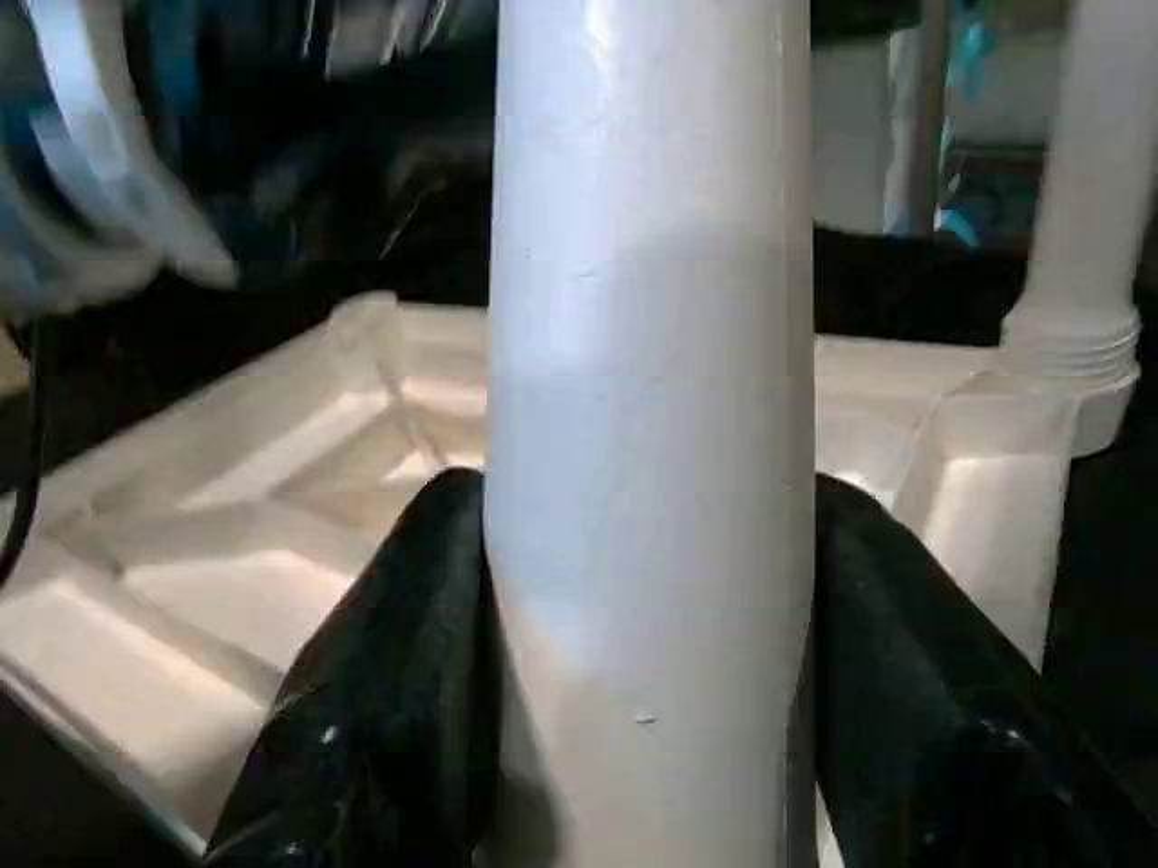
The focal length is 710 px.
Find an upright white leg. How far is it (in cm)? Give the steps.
Pixel: (648, 415)
Endpoints: (489, 434), (813, 434)
Size in pixels = 813 − 489 = 324 px
Real size ≈ 3.8 cm
Distance = focal length × real size / size in pixels = 710 × 3.8 / 324 = 8.3 cm
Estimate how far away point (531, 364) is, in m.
0.082
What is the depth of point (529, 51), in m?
0.087
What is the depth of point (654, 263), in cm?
7.9
